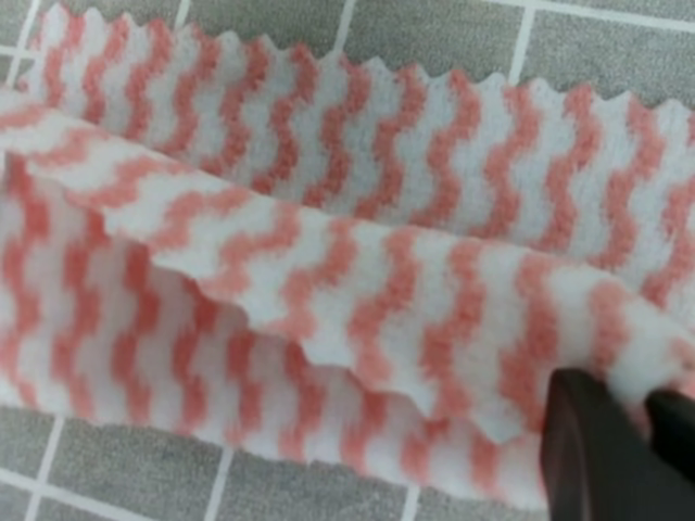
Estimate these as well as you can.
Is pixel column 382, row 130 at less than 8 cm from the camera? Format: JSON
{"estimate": false}
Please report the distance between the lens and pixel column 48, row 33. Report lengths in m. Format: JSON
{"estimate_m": 0.195}
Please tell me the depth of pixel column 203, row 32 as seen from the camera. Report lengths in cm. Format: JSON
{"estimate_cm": 18.7}
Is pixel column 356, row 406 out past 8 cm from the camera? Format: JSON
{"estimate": true}
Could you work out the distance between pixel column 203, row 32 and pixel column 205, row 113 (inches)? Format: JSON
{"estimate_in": 1.0}
